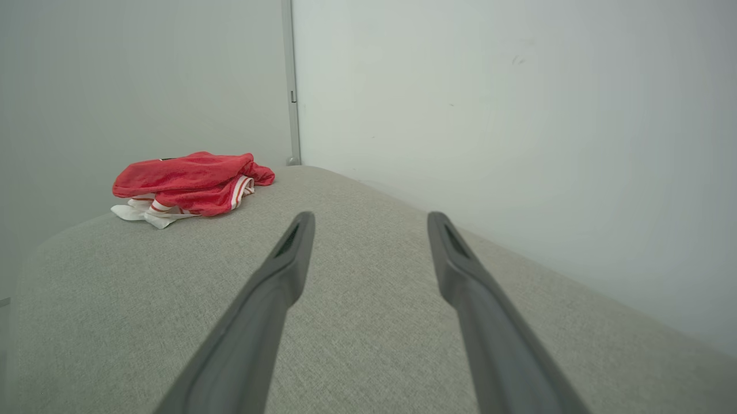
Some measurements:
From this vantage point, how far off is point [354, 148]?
82.6 centimetres

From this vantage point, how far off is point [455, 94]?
57.3 centimetres

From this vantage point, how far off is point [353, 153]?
83.6 centimetres

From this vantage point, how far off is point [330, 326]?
26.0 centimetres

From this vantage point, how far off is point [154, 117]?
68.8 centimetres

